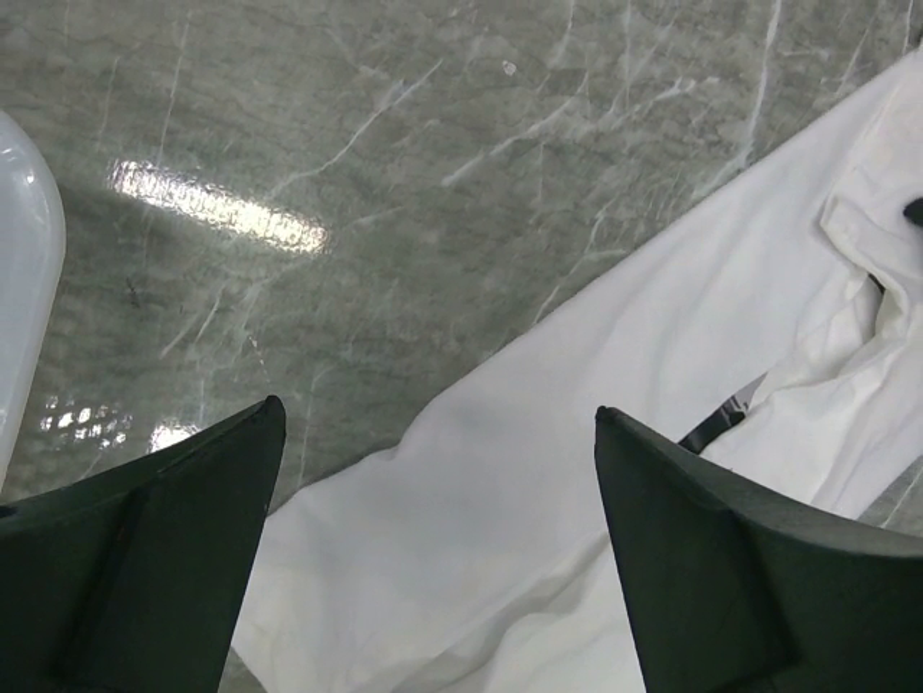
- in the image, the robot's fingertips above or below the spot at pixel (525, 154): below
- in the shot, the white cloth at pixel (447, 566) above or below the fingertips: below
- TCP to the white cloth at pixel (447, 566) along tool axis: 0.7 inches
